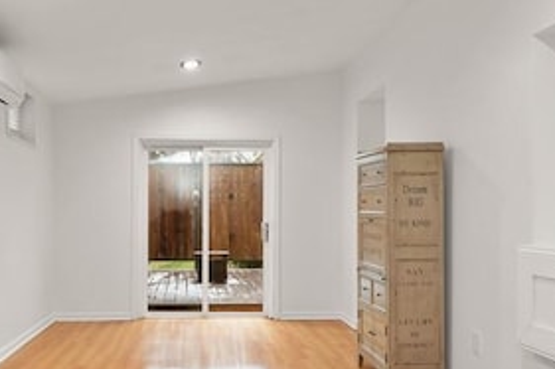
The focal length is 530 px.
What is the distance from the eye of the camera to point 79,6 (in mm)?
3183

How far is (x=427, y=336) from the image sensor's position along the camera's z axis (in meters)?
3.34

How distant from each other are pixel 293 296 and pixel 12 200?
294cm

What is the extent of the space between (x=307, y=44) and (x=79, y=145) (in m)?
2.55

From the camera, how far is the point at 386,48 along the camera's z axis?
457 centimetres

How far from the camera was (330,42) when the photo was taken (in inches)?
187

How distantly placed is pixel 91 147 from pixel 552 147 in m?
4.28

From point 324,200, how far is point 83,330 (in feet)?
9.15

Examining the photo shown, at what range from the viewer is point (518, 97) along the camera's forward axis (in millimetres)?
2785

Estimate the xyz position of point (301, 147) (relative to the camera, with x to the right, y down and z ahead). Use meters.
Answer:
(0.21, -0.37, 5.76)

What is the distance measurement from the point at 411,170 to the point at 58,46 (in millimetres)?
2602

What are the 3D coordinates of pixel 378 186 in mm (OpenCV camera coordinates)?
(621, 29, 3580)

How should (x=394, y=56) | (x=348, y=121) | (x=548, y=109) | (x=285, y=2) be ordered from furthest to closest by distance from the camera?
(x=348, y=121), (x=394, y=56), (x=285, y=2), (x=548, y=109)

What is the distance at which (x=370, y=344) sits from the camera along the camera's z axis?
3.64m

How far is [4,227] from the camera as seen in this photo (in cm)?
389

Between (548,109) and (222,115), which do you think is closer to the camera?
(548,109)

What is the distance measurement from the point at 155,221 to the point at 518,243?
3823mm

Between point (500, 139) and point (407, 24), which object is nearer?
point (500, 139)

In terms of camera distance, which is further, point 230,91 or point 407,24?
point 230,91

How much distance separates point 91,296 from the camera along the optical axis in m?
5.35

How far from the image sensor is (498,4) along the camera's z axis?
2958 mm

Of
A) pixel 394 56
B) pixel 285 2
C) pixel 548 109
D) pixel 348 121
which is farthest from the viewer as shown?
pixel 348 121

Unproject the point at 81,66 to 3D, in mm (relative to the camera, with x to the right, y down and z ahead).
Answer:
(-1635, -968, 4312)
